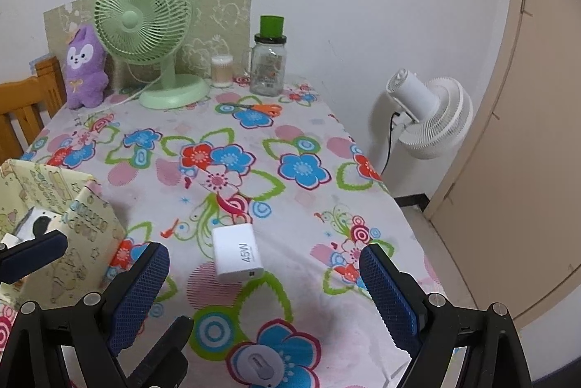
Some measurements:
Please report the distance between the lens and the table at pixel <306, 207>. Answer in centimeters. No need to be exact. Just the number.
33
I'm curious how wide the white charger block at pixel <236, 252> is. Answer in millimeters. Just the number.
45
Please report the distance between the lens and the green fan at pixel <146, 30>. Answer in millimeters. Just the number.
355
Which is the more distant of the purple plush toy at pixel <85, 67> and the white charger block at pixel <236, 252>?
purple plush toy
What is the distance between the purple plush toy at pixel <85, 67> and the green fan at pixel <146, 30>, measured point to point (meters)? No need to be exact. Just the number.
0.25
